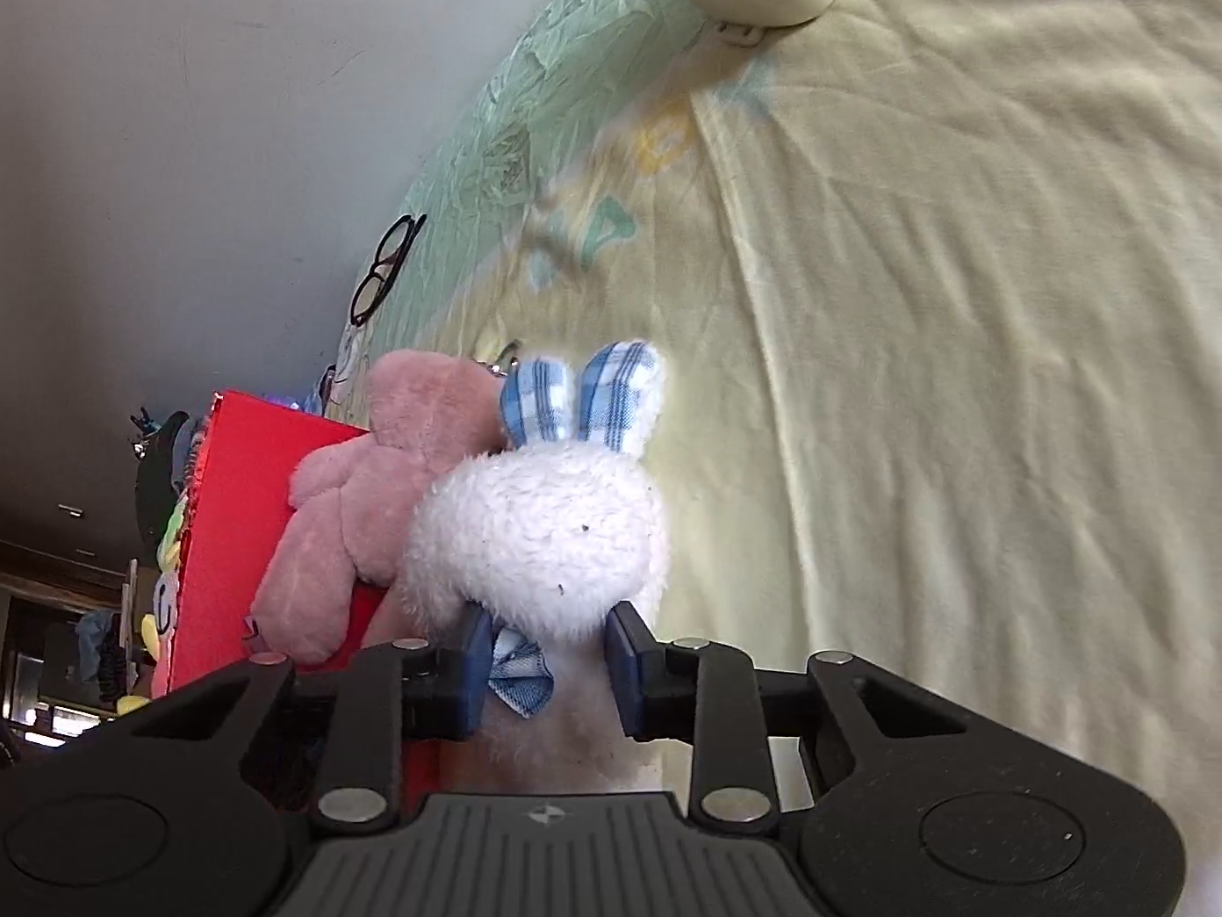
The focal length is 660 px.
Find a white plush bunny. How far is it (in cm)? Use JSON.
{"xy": [547, 532], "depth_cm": 13.7}
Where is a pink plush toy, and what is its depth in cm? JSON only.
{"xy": [434, 409], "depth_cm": 28.1}
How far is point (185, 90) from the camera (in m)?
0.494
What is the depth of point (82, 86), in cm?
45.8
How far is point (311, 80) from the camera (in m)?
0.509
